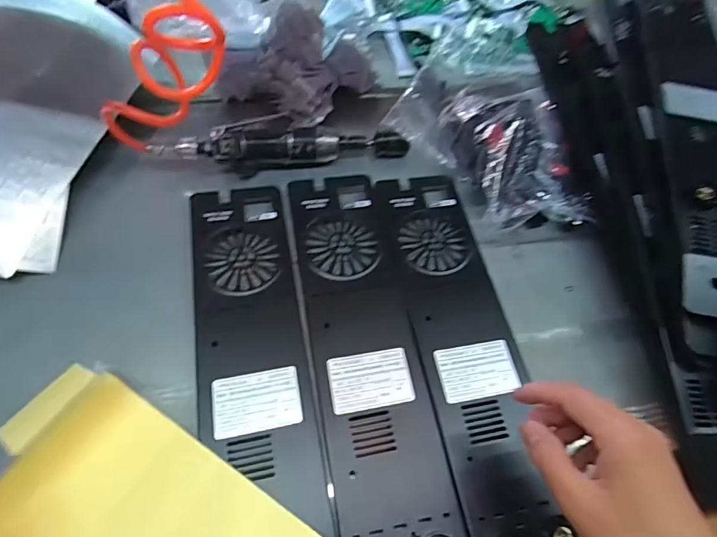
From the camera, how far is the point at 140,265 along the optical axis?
0.501 m

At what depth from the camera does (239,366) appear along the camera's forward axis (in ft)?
1.383

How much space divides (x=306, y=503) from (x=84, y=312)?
0.952ft

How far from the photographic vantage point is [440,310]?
0.461 metres

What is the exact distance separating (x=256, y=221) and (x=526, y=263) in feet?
0.971

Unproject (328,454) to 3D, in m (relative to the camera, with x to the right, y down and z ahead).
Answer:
(-0.024, 0.153, 0.385)

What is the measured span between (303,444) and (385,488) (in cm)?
7.5

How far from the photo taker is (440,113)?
61.3 centimetres

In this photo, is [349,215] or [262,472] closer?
[262,472]

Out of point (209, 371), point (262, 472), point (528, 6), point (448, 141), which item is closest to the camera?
point (262, 472)

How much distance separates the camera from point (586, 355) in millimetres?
457

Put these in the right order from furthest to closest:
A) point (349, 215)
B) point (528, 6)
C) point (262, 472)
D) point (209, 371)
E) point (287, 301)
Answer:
point (528, 6)
point (349, 215)
point (287, 301)
point (209, 371)
point (262, 472)

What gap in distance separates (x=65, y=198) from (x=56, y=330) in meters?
0.135

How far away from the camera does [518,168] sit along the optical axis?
0.485m

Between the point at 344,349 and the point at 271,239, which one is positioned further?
the point at 271,239

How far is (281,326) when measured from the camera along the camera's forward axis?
0.447m

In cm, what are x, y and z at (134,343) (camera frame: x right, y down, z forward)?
(-21.8, 7.4, 46.8)

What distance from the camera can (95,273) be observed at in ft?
1.594

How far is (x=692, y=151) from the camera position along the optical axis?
46.5 centimetres

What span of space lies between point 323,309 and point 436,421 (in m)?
0.148

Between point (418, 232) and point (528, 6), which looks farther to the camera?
point (528, 6)

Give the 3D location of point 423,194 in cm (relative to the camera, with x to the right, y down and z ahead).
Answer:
(7.6, -8.5, 53.8)

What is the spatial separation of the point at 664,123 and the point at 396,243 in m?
0.322
